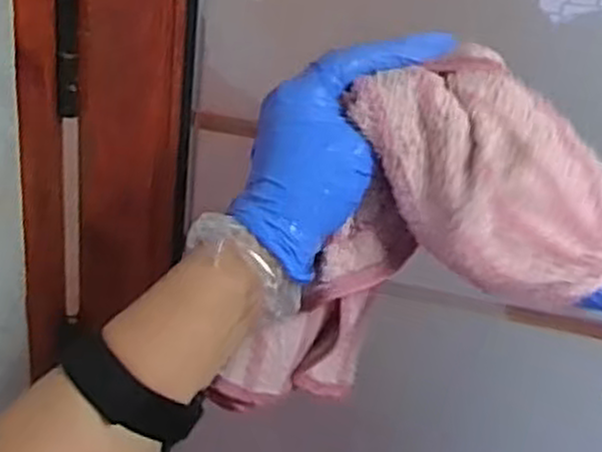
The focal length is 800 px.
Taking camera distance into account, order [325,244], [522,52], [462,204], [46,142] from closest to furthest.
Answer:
[462,204] → [325,244] → [46,142] → [522,52]

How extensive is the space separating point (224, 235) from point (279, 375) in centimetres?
11.7

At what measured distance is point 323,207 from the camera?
1.270ft

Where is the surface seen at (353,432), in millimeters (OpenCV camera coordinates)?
(59, 235, 916)

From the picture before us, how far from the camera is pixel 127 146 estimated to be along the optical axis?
0.632 m

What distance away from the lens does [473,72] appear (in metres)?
0.387

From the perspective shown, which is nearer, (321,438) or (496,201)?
(496,201)

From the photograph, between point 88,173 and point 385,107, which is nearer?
point 385,107

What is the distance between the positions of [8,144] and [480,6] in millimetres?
488

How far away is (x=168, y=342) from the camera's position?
380 millimetres

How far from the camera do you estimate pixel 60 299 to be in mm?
709

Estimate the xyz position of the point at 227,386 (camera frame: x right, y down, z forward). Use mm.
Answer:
(-42, 91, 453)

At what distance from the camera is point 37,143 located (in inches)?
24.79

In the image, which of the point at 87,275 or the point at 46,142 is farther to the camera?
the point at 87,275

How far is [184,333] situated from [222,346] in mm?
24

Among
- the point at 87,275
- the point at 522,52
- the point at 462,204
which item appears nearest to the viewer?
the point at 462,204

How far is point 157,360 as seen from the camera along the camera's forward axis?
0.378 m

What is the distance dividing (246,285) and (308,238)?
38 millimetres

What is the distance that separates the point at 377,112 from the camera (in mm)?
381

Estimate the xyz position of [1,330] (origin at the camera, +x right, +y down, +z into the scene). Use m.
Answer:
(-0.251, 0.088, 0.660)

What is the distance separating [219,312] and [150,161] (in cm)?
28.0

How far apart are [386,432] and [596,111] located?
1.367ft

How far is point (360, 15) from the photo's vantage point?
2.664 feet
